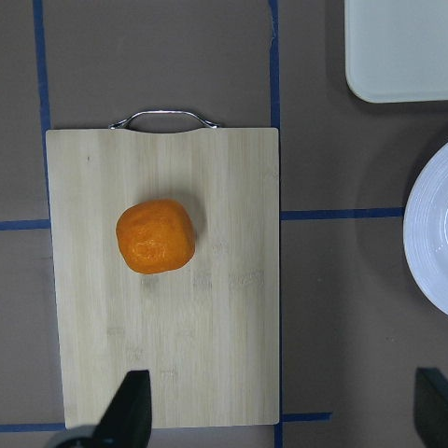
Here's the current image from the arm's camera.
<question>How wide is the orange @ (x=156, y=237), for grasping purposes? No need to be exact.</question>
<answer>7 centimeters.</answer>
<question>Guess how far the orange @ (x=156, y=237) is from the lens. No need to be exact.</question>
<answer>41 centimeters.</answer>
